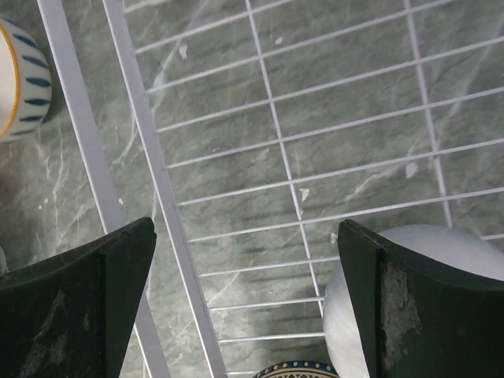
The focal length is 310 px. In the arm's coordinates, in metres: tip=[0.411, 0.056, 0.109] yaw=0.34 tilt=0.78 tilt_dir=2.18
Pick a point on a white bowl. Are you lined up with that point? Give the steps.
White bowl: pixel (25, 83)
Where the gripper would land if lowered straight down: (285, 191)
Offset right in the image ≈ -0.188 m
Offset up in the image ≈ 0.081 m
Image right, in the arm's axes = (cos(yaw), sin(yaw)) = (cos(0.34), sin(0.34)) = (0.943, 0.333)
Image up, in the arm's axes = (-sin(yaw), cos(yaw)) = (-0.333, 0.943)
Move = offset right × image right + offset up × image up = -0.188 × (0.943, 0.333) + 0.081 × (-0.333, 0.943) = (-0.204, 0.014) m
Goal = tip + move = (0.411, 0.056) + (-0.204, 0.014) = (0.207, 0.070) m
Distance to move = √((-0.204)² + 0.014²) = 0.204 m
Lined up (within 0.02 m)? 0.204 ≥ 0.02, so no
